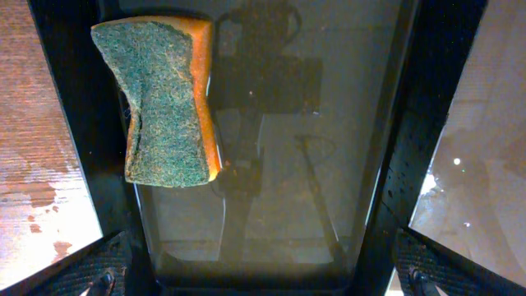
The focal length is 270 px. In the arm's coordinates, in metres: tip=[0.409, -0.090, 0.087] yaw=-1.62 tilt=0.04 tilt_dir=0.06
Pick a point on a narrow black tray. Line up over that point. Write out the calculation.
Narrow black tray: at (345, 123)
Spot straight below the gripper: (264, 142)
Offset right in the picture ≈ 0.052 m
Offset up in the picture ≈ 0.014 m
Picture right, in the arm's axes = (cos(yaw), sin(yaw)) = (cos(-1.62), sin(-1.62)) = (-0.049, -0.999)
Picture up, in the arm's axes = (-sin(yaw), cos(yaw)) = (0.999, -0.049)
Move = offset right × picture right + offset up × picture up = 0.052 × (-0.049, -0.999) + 0.014 × (0.999, -0.049) = (0.011, -0.053) m
New position = tip + move = (0.409, -0.090) + (0.011, -0.053) = (0.420, -0.143) m
Length of the move = √(0.011² + (-0.053)²) = 0.054 m
Lined up already (within 0.02 m)? 0.054 ≥ 0.02, so no
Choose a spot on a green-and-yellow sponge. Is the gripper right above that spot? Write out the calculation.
Green-and-yellow sponge: at (164, 104)
Spot straight below the gripper: (264, 142)
Offset right in the picture ≈ -0.049 m
Offset up in the picture ≈ 0.037 m
Picture right, in the arm's axes = (cos(yaw), sin(yaw)) = (cos(-1.62), sin(-1.62)) = (-0.049, -0.999)
Picture up, in the arm's axes = (-sin(yaw), cos(yaw)) = (0.999, -0.049)
Move = offset right × picture right + offset up × picture up = -0.049 × (-0.049, -0.999) + 0.037 × (0.999, -0.049) = (0.039, 0.047) m
New position = tip + move = (0.409, -0.090) + (0.039, 0.047) = (0.448, -0.043) m
Length of the move = √(0.039² + 0.047²) = 0.061 m
Lined up (within 0.02 m)? 0.061 ≥ 0.02, so no
